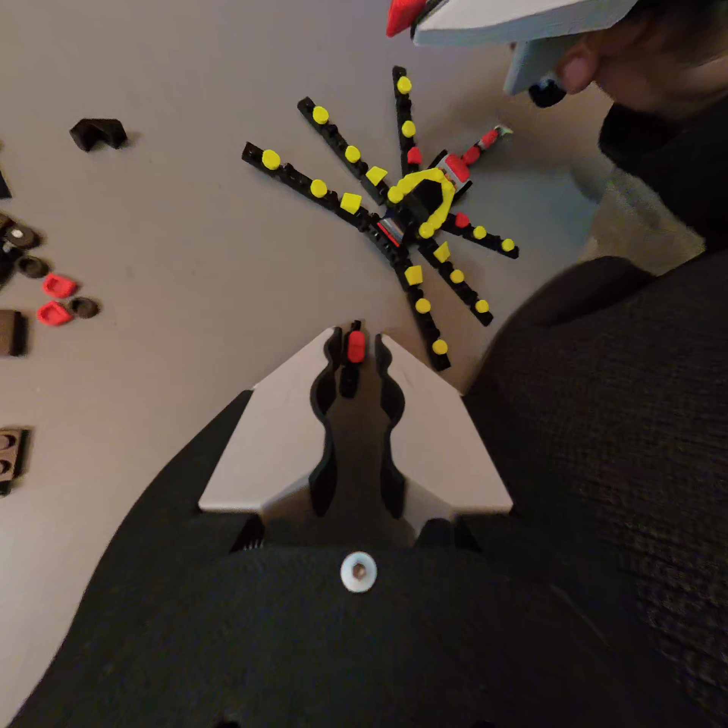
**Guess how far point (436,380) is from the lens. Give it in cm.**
10.1

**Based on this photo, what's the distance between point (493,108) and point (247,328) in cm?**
24.7

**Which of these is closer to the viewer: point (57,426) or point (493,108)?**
point (57,426)

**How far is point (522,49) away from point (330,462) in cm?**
15.7

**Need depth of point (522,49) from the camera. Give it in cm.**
11.1

